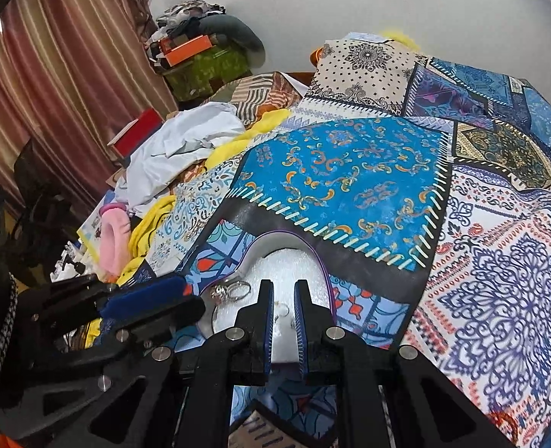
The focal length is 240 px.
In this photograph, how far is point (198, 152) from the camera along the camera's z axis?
622mm

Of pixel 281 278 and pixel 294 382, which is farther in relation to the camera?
pixel 281 278

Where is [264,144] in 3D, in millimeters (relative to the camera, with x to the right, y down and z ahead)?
(-14, -95, 274)

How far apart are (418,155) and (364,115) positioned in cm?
22.5

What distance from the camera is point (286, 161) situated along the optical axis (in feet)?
0.828

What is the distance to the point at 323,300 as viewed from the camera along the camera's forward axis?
147 mm

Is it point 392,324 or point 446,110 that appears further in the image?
point 446,110

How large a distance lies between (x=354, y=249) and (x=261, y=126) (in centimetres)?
38.1

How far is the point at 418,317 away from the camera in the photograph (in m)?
0.129

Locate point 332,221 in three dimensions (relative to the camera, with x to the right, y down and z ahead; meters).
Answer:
(0.052, -0.002, 0.214)

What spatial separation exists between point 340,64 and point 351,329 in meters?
0.533

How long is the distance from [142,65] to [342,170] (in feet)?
5.738

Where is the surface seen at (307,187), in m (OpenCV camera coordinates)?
(0.032, -0.037, 0.236)

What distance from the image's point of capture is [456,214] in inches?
6.82

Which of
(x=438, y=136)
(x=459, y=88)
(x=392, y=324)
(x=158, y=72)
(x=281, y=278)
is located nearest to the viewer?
(x=392, y=324)

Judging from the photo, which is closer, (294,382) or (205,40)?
(294,382)

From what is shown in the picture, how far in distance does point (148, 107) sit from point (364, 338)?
1.839 metres

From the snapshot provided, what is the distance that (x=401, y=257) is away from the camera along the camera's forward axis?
17.5 cm

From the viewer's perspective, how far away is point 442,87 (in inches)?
14.29

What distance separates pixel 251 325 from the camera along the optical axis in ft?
0.277

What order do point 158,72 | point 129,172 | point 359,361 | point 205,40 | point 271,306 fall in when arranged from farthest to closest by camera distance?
1. point 158,72
2. point 205,40
3. point 129,172
4. point 271,306
5. point 359,361

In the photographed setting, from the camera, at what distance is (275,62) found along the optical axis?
1380mm

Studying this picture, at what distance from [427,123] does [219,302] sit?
0.378 meters
